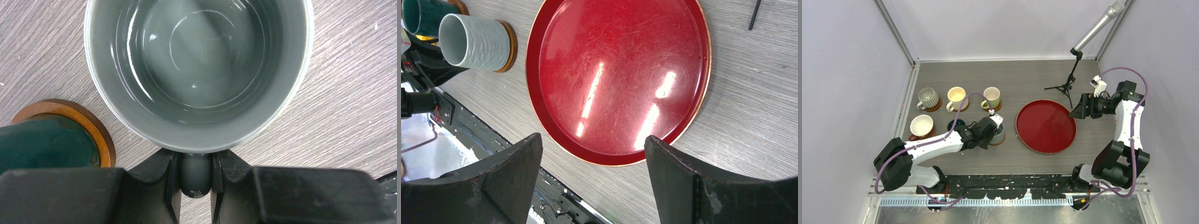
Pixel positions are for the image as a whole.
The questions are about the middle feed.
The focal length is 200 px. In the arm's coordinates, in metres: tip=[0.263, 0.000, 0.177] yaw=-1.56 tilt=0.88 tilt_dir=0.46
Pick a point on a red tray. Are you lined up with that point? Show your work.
Red tray: pixel (620, 69)
Spot straight below the gripper: (648, 116)
Gap right in the picture ≈ -0.043 m
Gap up in the picture ≈ 0.069 m
Picture right, in the arm's axes = (cos(yaw), sin(yaw)) = (cos(-1.56), sin(-1.56)) = (0.011, -1.000)
Picture up, in the arm's axes = (-sin(yaw), cos(yaw)) = (1.000, 0.011)
Move = gap right × picture right + gap up × picture up = -0.043 × (0.011, -1.000) + 0.069 × (1.000, 0.011) = (0.069, 0.044) m
Target = tip + move = (0.263, 0.000) + (0.069, 0.044) = (0.332, 0.044) m
Length of the move = √(0.069² + 0.044²) = 0.082 m
Lined up (within 0.02 m)? 0.082 ≥ 0.02, so no
